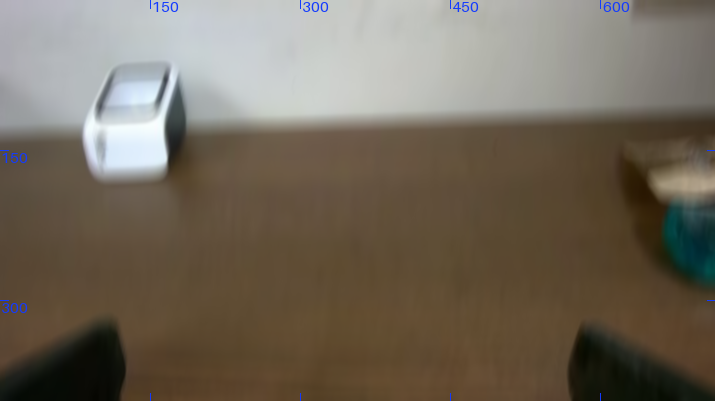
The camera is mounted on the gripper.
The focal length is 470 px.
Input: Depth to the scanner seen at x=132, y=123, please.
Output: Approximately 50.0 centimeters.
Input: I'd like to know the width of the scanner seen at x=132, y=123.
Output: 11.0 centimeters wide.
